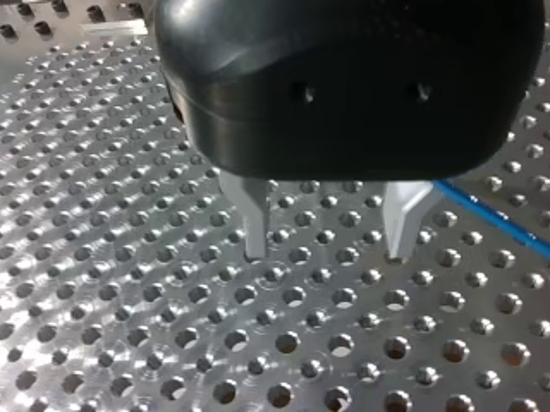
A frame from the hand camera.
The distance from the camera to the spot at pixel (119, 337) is 0.211 metres.
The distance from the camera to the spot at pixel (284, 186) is 0.249 metres.
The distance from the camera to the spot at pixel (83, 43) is 0.368 metres.
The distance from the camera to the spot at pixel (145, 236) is 0.244 metres.
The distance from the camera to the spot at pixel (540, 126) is 0.245 metres.
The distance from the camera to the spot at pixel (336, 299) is 0.207 metres.
